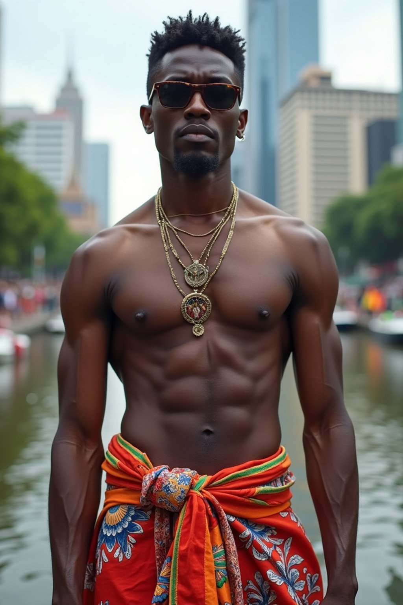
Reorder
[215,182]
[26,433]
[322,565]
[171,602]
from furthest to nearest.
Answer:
[26,433] > [322,565] > [215,182] > [171,602]

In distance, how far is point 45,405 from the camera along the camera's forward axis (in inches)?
450

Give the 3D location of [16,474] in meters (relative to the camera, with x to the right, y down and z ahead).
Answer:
(-1.84, 1.71, 7.49)

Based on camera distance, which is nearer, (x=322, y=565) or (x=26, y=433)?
(x=322, y=565)

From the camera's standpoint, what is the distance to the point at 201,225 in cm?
243

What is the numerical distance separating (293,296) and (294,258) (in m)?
0.12

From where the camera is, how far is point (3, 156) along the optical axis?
107 feet

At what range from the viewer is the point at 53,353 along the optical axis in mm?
20031

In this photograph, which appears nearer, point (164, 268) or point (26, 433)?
point (164, 268)

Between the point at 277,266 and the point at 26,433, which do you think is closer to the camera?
the point at 277,266

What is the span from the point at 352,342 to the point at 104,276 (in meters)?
21.4

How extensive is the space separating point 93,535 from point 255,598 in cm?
52

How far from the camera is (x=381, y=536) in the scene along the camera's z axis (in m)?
5.77

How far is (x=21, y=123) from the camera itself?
2947cm

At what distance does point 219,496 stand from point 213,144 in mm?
1036

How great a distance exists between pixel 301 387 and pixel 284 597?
0.61 meters

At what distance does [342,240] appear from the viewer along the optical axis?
7675 cm

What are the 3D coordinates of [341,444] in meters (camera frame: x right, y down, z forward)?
(0.42, 0.43, 2.25)

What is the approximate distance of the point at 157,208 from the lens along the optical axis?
2498 millimetres

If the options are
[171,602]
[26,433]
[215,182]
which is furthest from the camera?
[26,433]

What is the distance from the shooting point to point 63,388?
7.68ft

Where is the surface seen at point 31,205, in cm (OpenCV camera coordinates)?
(-893, -512, 3953)

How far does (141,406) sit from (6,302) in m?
28.7
